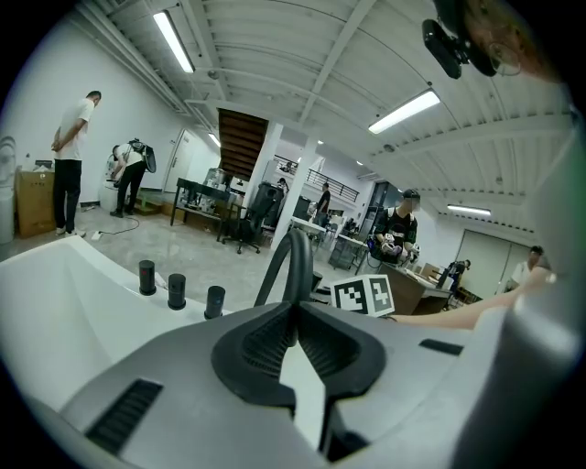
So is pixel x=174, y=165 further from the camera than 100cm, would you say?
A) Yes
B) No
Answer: A
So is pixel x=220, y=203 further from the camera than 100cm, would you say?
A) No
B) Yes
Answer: B
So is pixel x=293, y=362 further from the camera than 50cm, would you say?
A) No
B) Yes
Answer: A
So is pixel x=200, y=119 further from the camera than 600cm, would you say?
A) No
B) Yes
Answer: A
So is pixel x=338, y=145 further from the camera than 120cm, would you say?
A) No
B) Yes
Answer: B
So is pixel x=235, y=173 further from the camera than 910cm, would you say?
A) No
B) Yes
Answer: A
